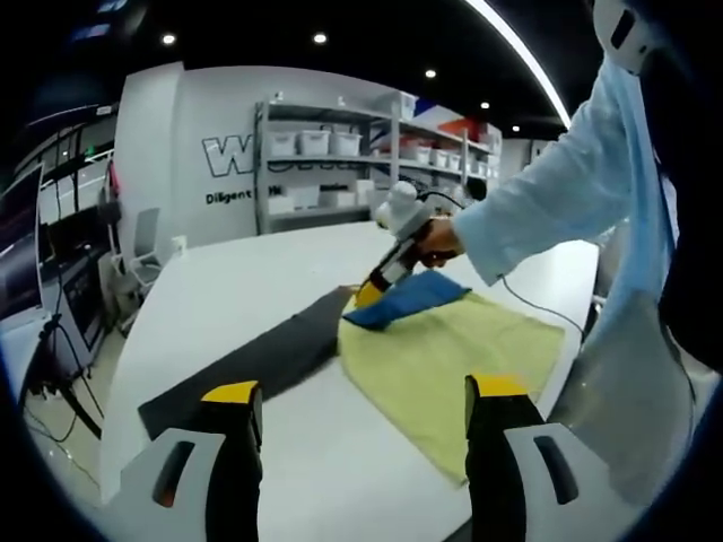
Query: Which of the blue sleeve seen at column 409, row 299 or the yellow cloth garment seen at column 453, row 356 is the shorter distance from the camera?
Result: yellow cloth garment
Query: the depth at the spot at column 489, row 159 (cm)? Number only.
Result: 400.3
Query: From where this photo was taken, how far away is the spot at column 377, row 297 (cm)? Number only.
Result: 32.1
Query: The dark grey flat template seen at column 253, row 361 or the spot at column 449, row 326, which one's closer?
Result: dark grey flat template seen at column 253, row 361
Query: Out of the spot at column 566, row 264 and the spot at column 436, row 219, which is closer in?
Result: spot at column 436, row 219
Query: Need depth of the spot at column 373, row 157 from the camera. In cm, please. Number only.
Result: 239.5
Query: How far is the spot at column 403, row 211 from where the picture was taken (cm)? Number only.
Result: 34.0
Query: Report the point-to-point distance between the blue sleeve seen at column 409, row 299 and the yellow cloth garment seen at column 453, row 356. In cm, please. Number only.
Result: 17.7
